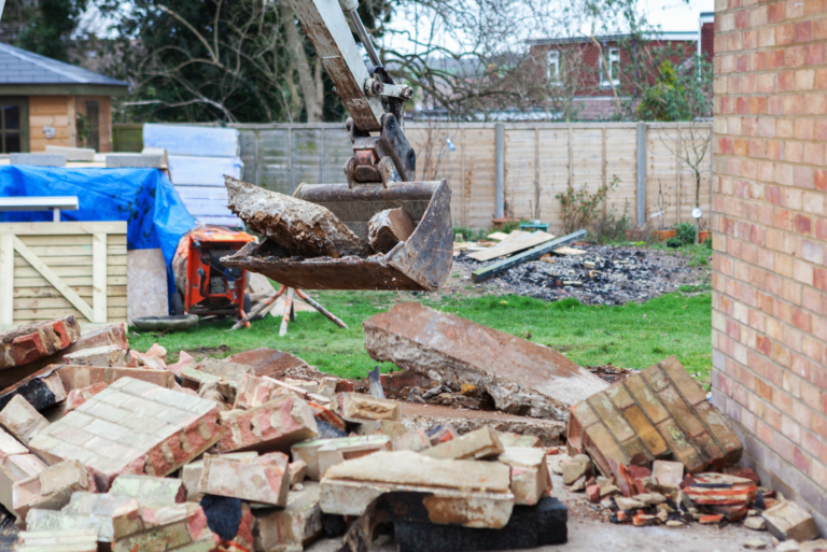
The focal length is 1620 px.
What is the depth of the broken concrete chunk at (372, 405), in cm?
967.2
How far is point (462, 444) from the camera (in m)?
7.496
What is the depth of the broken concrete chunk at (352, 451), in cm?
821.1
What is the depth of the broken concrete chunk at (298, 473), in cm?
810.9
